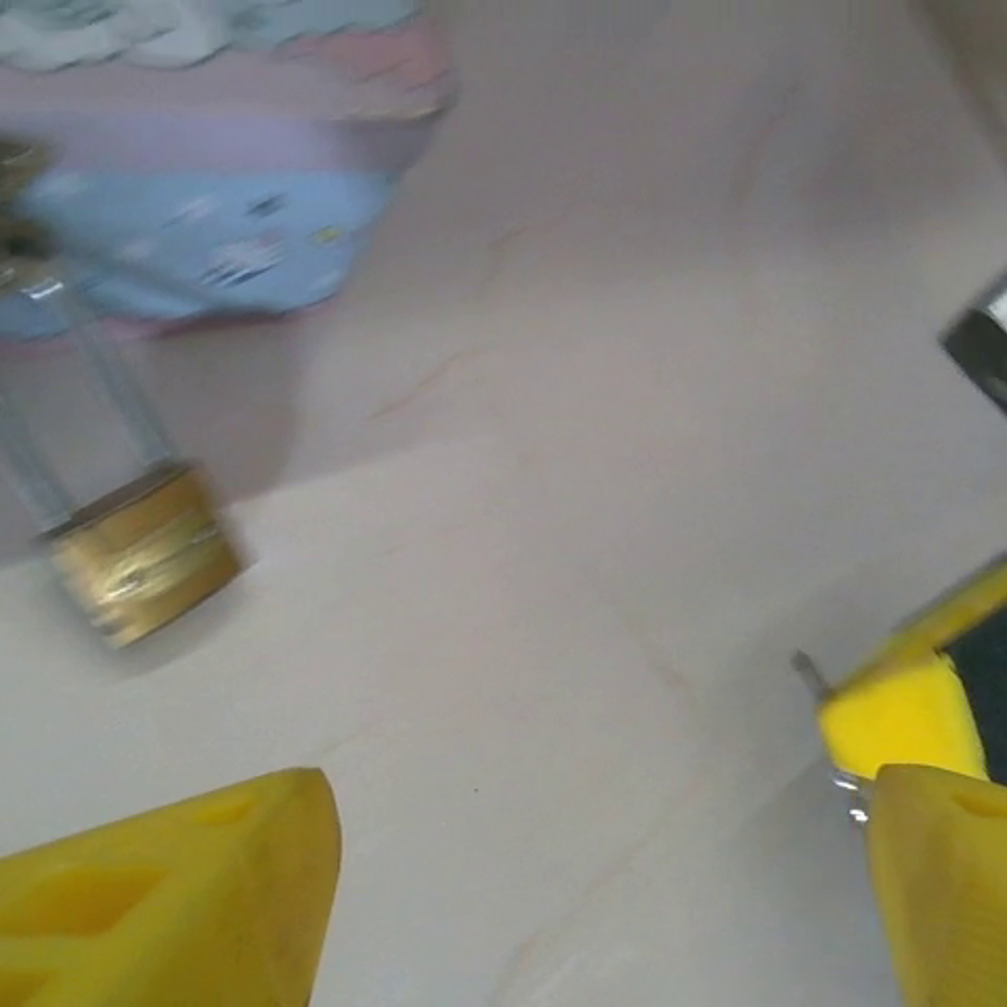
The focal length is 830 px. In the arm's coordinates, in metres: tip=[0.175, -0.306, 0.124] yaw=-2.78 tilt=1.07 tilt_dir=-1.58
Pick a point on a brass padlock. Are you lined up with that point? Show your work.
Brass padlock: pixel (141, 554)
Where the gripper would land if lowered vertically: (327, 865)
Offset right in the picture ≈ -0.049 m
Offset up in the picture ≈ 0.052 m
Picture right, in the arm's axes = (cos(yaw), sin(yaw)) = (cos(-2.78), sin(-2.78)) = (-0.935, -0.354)
Picture up, in the arm's axes = (-sin(yaw), cos(yaw)) = (0.354, -0.935)
Move = offset right × picture right + offset up × picture up = -0.049 × (-0.935, -0.354) + 0.052 × (0.354, -0.935) = (0.064, -0.031) m
New position = tip + move = (0.175, -0.306) + (0.064, -0.031) = (0.239, -0.337) m
Length of the move = √(0.064² + (-0.031)²) = 0.071 m
Lined up (within 0.02 m)? 0.071 ≥ 0.02, so no
